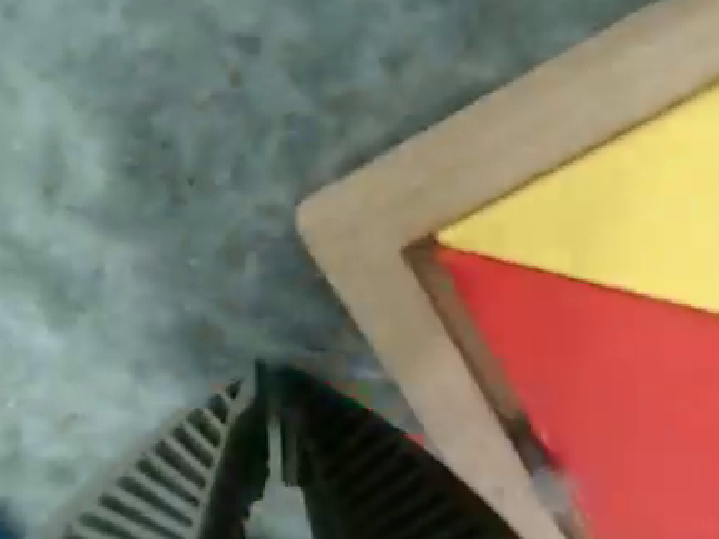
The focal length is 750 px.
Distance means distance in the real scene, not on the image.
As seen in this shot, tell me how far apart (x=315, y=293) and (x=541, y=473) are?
0.139 ft

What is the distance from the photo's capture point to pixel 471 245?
0.310 feet

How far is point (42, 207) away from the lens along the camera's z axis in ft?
0.334

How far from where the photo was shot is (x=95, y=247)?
10.4 cm

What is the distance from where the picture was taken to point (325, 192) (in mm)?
93

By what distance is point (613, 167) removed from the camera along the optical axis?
0.296 feet

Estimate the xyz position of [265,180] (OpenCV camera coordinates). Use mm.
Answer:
(-13, -12, 101)

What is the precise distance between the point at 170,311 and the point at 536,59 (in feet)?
0.198

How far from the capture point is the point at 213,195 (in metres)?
0.101

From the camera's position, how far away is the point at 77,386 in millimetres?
114

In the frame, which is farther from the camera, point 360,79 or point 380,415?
point 380,415

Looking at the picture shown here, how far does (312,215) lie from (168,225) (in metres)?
0.023

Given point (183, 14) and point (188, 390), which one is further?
point (188, 390)

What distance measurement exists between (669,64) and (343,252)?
43mm

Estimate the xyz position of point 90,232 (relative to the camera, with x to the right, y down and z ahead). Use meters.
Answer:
(-0.037, -0.005, 0.103)

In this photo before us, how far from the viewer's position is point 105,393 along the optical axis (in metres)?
0.115

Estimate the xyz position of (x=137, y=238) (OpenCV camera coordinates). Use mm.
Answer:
(-31, -4, 104)

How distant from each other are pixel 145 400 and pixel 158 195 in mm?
34

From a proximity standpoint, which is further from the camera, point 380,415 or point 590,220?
point 380,415

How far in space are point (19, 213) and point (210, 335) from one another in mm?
31

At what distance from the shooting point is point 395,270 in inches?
3.78
